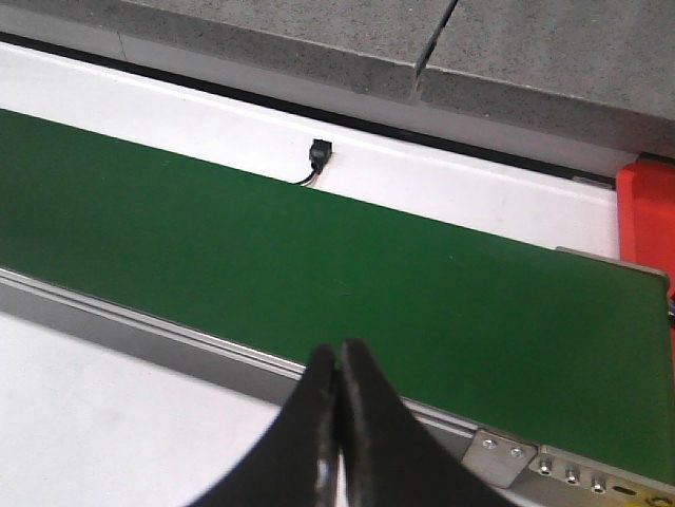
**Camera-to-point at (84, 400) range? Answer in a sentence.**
The distance from the camera to the point at (84, 400) comes out to 37.1 cm.

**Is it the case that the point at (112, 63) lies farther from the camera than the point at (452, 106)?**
yes

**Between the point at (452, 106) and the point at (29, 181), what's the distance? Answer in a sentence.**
A string stretched from the point at (452, 106) to the point at (29, 181) would measure 37.9 cm.

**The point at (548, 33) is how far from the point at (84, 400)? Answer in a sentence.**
The actual distance between the point at (84, 400) and the point at (548, 33) is close to 54.1 cm.

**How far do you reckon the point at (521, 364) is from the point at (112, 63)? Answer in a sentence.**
Taking depth into account, the point at (521, 364) and the point at (112, 63) are 59.1 cm apart.

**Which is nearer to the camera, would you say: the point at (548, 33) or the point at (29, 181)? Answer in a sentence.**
Out of the point at (548, 33) and the point at (29, 181), closest to the camera is the point at (29, 181).

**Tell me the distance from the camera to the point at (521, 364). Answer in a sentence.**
The camera sees the point at (521, 364) at a depth of 32.0 cm.

